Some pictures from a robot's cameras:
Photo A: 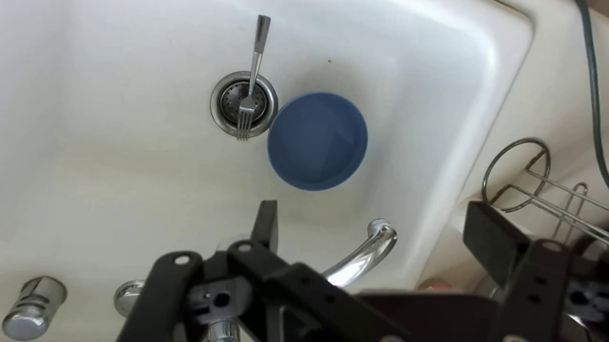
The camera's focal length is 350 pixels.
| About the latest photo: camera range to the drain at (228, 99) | 58 centimeters |
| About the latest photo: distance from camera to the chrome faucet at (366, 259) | 33 centimeters |
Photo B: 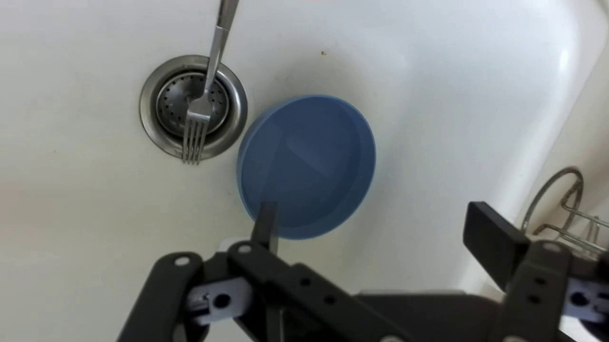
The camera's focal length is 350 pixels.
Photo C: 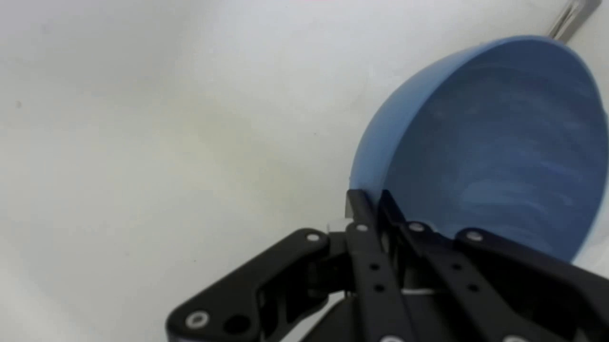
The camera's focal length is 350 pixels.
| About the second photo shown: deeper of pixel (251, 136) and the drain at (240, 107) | the drain at (240, 107) |
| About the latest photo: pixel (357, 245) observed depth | 11 centimeters |
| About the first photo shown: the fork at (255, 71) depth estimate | 57 centimeters |
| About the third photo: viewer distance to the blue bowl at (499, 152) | 23 centimeters |
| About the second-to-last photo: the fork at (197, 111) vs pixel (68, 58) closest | pixel (68, 58) |
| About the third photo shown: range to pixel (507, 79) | 20 centimeters |
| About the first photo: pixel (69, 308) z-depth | 43 centimeters |
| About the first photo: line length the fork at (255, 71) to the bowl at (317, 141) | 16 centimeters |
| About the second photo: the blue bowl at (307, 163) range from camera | 43 centimeters |
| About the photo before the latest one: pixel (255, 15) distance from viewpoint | 37 centimeters |
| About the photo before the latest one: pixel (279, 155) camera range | 40 centimeters |
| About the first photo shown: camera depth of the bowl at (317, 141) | 61 centimeters |
